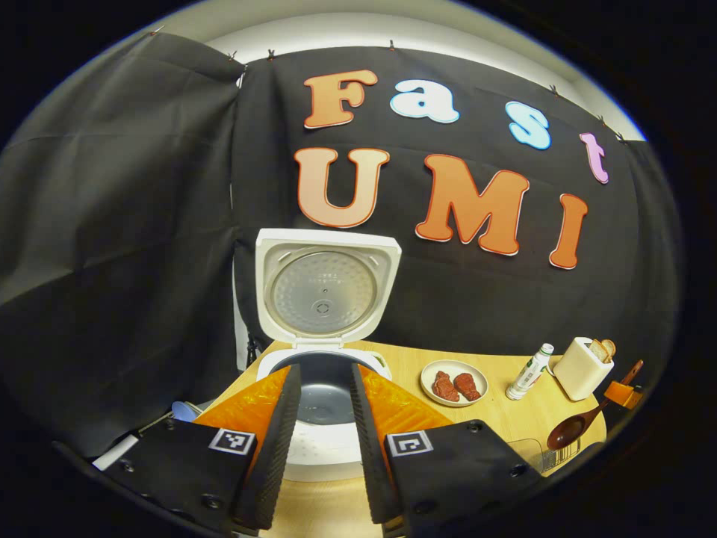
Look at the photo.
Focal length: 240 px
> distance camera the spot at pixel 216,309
0.88 meters
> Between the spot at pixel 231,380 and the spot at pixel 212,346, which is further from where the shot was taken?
the spot at pixel 231,380
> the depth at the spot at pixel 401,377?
0.59 meters
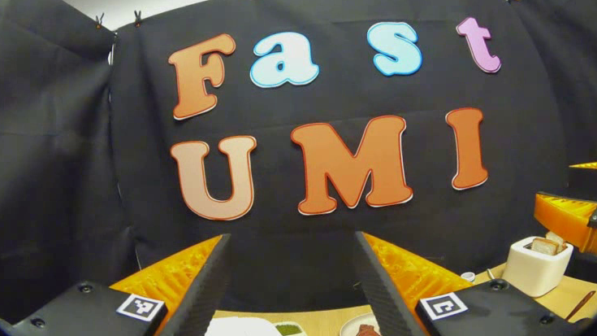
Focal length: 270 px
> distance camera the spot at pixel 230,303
0.85 meters
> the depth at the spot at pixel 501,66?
0.66 meters
